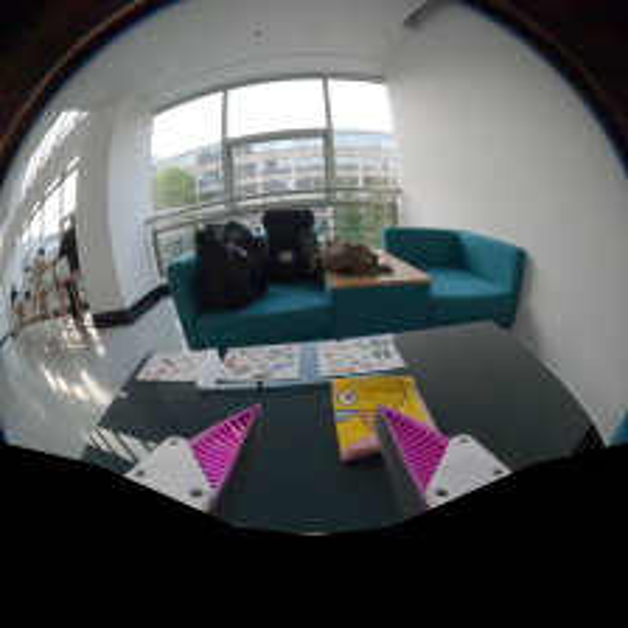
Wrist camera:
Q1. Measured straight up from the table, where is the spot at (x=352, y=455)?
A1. 2.0cm

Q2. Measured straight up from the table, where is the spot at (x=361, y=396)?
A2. 2.7cm

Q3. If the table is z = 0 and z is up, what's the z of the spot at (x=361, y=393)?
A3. 2.8cm

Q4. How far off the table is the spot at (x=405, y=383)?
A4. 2.4cm

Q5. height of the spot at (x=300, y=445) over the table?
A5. 0.0cm

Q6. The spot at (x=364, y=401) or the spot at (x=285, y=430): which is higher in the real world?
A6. the spot at (x=364, y=401)

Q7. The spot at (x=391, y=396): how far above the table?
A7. 1.9cm

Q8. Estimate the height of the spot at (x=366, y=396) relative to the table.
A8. 2.6cm

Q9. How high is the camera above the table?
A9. 36.6cm

